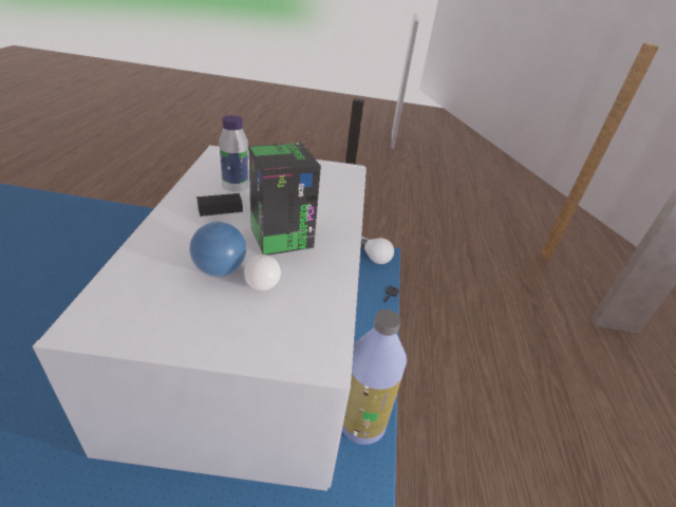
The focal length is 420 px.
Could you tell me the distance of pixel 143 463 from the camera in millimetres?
529

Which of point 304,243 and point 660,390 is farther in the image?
point 660,390

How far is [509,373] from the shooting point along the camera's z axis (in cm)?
179.0

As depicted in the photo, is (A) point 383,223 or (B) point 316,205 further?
(A) point 383,223

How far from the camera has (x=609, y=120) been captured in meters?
2.056

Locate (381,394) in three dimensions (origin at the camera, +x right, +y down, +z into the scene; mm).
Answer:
(54, 175, 516)

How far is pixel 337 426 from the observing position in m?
0.443

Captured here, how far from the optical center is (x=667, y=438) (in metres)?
1.612

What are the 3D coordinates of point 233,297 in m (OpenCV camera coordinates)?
(-0.122, 0.052, 0.491)

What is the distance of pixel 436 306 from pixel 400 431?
28.69 inches

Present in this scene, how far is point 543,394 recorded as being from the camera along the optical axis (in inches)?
67.70

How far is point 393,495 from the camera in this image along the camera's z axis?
0.534 metres

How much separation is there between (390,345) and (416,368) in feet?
4.435

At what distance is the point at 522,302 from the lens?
7.143 ft

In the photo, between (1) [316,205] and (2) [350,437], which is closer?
(1) [316,205]

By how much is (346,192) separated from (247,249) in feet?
0.769

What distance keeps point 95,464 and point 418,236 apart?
7.366 feet
